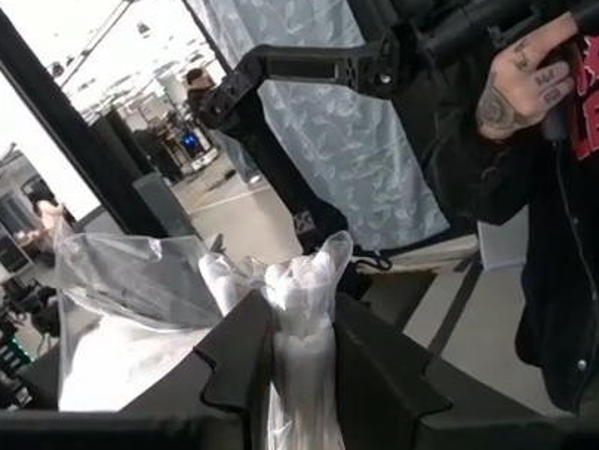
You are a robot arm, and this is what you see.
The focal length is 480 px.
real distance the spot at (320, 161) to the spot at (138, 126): 188 cm
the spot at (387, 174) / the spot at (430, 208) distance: 28 cm
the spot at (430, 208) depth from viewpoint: 256 cm
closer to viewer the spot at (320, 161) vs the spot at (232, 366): the spot at (232, 366)
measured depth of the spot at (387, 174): 255 cm
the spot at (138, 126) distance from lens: 381 cm
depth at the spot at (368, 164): 256 cm
